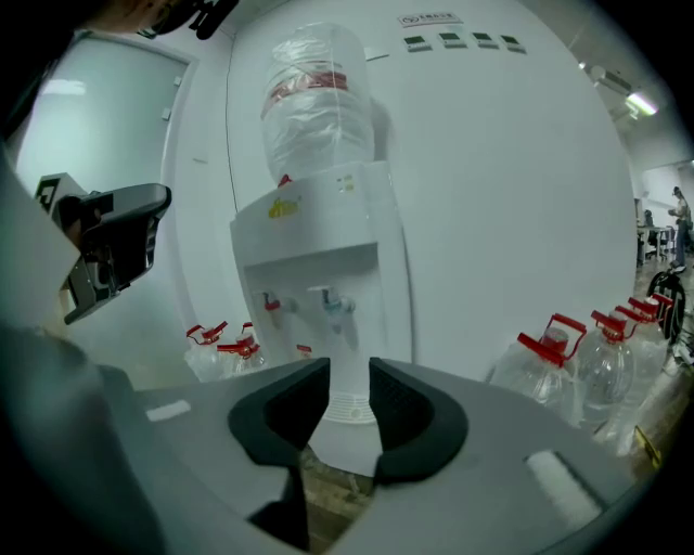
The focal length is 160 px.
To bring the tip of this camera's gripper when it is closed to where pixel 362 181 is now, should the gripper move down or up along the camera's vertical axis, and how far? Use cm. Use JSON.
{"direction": "up", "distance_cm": 16.3}

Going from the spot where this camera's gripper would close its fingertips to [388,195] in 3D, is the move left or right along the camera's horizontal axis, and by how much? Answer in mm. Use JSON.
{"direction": "right", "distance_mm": 56}

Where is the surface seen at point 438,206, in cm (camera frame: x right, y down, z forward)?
(24.4, -18.4, 38.2)

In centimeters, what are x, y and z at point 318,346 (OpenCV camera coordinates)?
(-5.2, 12.8, 27.9)

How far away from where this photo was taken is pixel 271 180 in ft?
1.784

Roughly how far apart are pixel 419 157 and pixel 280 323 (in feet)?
1.763

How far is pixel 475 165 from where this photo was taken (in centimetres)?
32.4

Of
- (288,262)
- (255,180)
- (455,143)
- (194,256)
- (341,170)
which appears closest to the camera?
(341,170)

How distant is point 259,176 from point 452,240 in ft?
2.391

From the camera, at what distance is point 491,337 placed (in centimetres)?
35.9

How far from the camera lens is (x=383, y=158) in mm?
402

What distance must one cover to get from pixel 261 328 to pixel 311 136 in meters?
0.373

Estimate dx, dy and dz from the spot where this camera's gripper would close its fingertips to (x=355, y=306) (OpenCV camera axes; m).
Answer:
(0.019, -0.009, 0.125)

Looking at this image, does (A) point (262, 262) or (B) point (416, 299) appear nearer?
(A) point (262, 262)

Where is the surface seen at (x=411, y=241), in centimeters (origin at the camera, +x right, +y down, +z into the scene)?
(17.4, -9.3, 41.8)

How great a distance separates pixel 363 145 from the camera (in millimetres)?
260

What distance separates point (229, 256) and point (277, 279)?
675 mm

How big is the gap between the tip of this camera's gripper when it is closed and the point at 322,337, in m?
0.176

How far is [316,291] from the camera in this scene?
24.4 centimetres

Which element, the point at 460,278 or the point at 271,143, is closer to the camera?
the point at 271,143

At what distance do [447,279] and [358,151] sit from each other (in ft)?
1.223

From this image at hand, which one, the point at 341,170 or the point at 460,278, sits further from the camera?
the point at 460,278

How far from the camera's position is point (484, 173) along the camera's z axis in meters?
0.321

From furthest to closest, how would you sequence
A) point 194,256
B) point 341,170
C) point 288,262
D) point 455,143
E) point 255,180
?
point 194,256 > point 255,180 > point 455,143 > point 288,262 > point 341,170

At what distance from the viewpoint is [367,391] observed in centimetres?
26.1

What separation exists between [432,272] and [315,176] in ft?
1.222

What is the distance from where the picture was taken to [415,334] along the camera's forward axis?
1.420 ft
